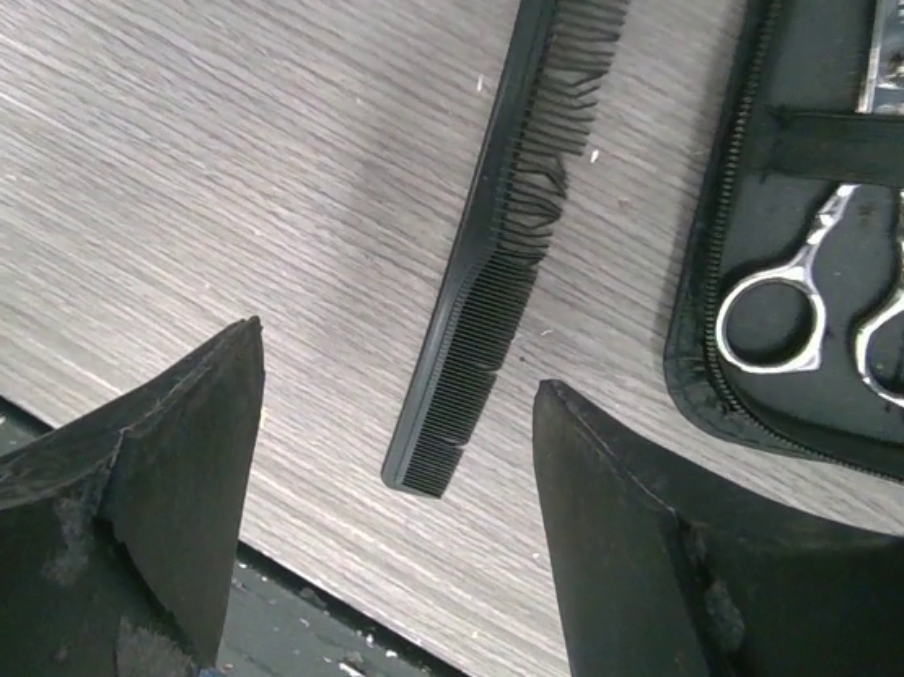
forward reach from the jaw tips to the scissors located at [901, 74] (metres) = 0.052
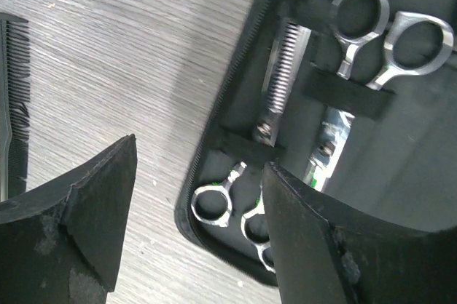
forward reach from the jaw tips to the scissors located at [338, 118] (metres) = 0.033
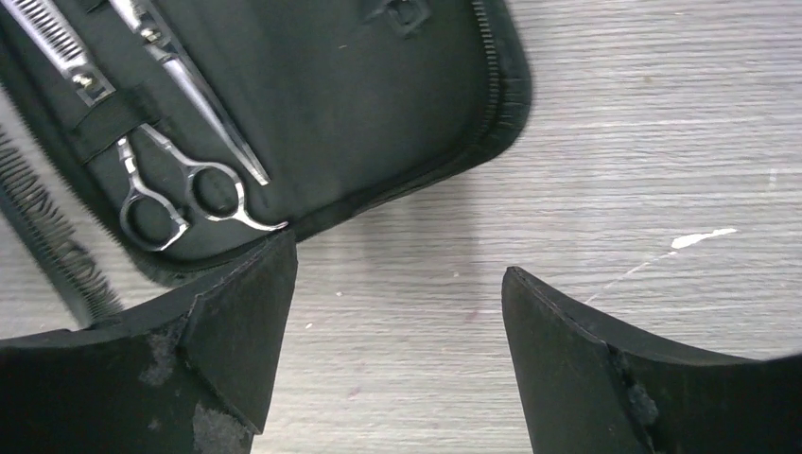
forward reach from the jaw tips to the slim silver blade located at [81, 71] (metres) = 0.073
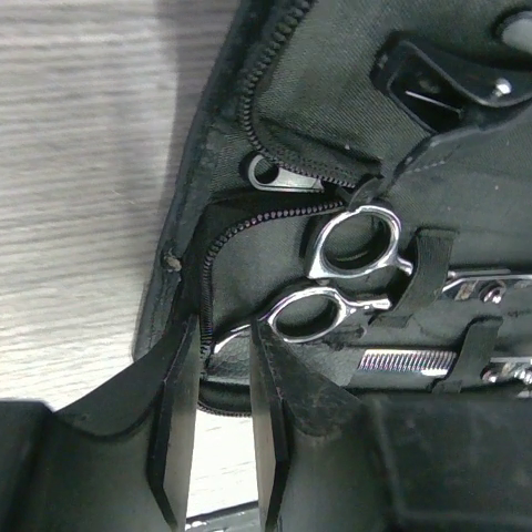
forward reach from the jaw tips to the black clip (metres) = 0.024
